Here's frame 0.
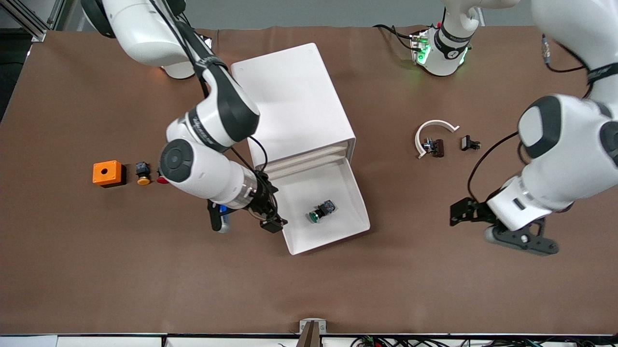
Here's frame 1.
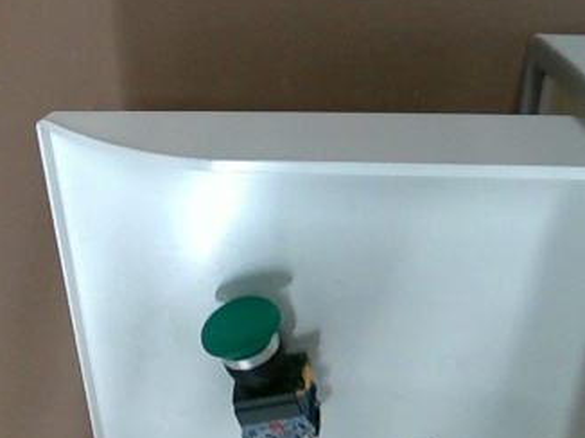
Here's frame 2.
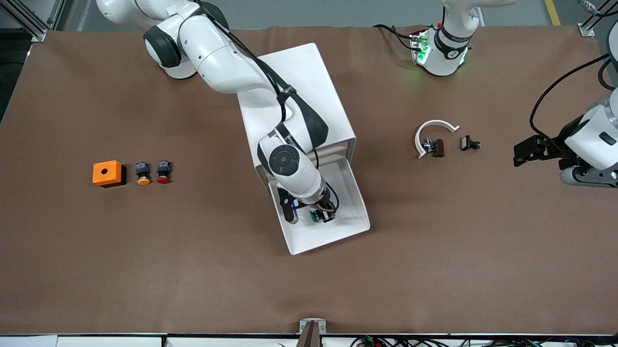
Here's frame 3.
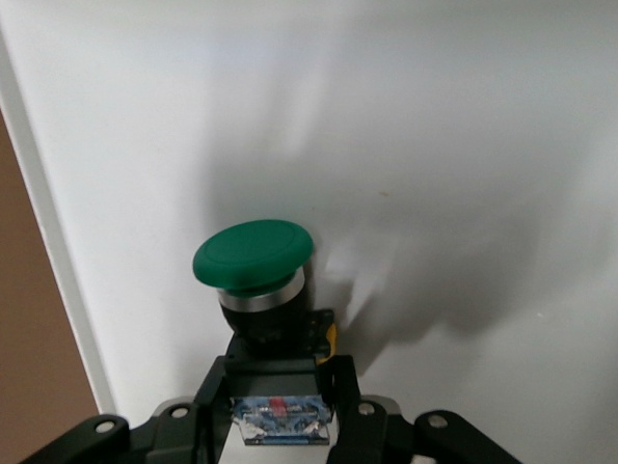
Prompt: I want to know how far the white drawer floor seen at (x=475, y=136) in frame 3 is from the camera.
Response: 5.2 inches.

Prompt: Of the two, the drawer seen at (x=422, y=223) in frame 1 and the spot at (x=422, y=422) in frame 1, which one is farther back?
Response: The spot at (x=422, y=422) in frame 1.

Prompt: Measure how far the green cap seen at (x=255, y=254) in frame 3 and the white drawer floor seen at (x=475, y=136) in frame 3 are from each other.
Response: 3.2 inches.

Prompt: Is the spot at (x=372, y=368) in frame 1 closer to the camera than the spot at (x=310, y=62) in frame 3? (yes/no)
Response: No.

